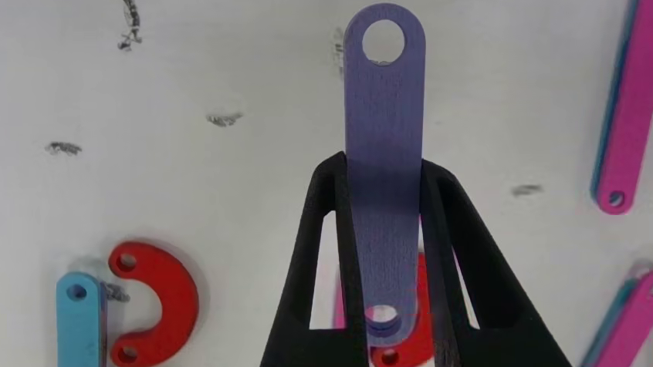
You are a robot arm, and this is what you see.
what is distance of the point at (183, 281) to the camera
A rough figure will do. 26 centimeters.
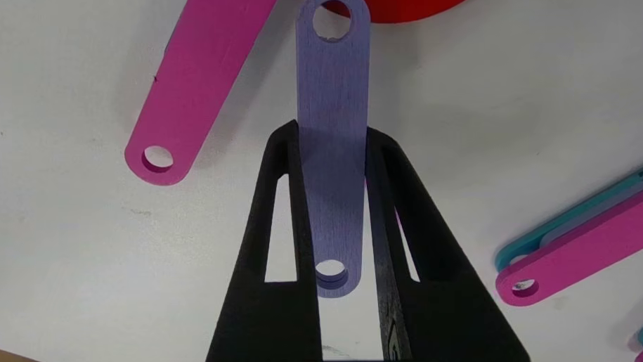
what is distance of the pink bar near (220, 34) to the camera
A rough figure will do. 11 centimeters.
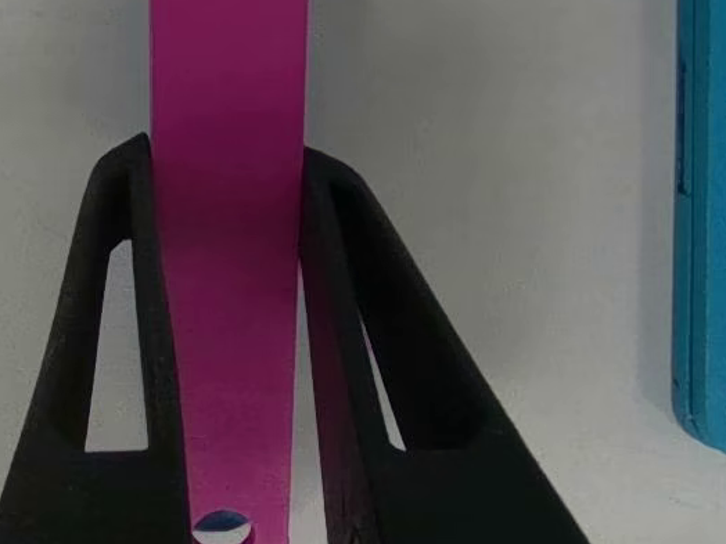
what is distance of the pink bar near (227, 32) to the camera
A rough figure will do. 10 centimeters.
